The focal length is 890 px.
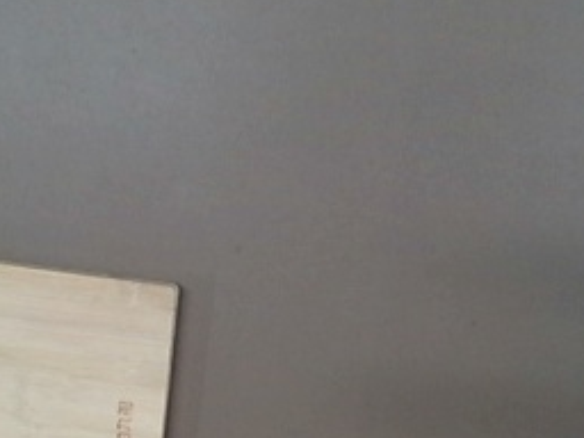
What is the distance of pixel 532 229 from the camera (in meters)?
0.593

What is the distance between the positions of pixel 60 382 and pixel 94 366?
27mm

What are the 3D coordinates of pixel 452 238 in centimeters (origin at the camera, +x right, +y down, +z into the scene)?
(10.6, 1.4, 59.4)

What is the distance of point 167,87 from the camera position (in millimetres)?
589

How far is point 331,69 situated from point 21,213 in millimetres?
229

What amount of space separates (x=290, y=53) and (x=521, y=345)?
0.814 feet

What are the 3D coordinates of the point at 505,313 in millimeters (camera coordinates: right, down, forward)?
(143, 65, 598)

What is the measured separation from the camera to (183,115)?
590 mm

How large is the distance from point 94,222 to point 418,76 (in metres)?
0.235

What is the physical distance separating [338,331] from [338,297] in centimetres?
2.4

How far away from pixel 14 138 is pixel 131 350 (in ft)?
0.533

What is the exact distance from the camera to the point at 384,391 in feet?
1.981

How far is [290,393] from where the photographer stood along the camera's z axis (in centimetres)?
60.5

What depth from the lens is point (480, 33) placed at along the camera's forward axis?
58.3cm

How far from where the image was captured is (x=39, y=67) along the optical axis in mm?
590

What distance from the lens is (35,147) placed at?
594 mm

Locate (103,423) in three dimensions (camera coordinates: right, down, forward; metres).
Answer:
(-0.131, 0.142, 0.601)

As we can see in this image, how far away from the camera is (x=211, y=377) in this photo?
0.605 m
